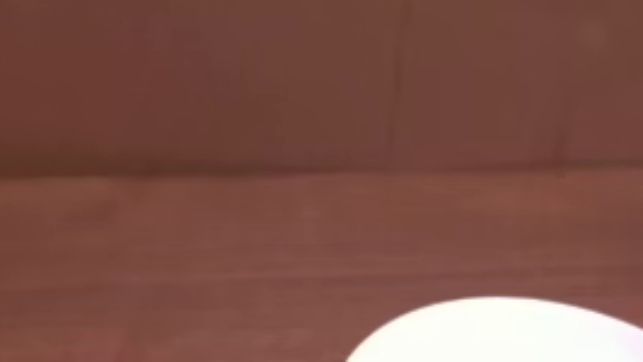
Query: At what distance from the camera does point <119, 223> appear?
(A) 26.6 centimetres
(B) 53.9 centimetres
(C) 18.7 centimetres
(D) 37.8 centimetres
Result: (B)
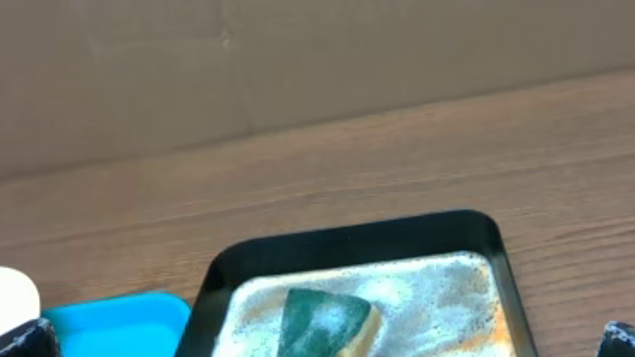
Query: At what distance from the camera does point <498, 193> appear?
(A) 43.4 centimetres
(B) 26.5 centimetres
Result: (A)
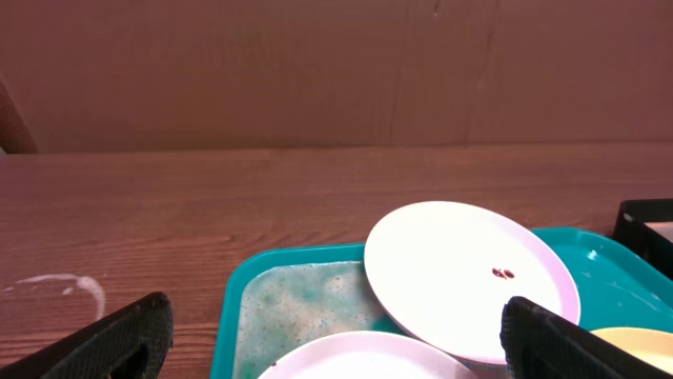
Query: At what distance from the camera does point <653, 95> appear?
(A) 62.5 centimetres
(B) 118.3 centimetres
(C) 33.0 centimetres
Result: (A)
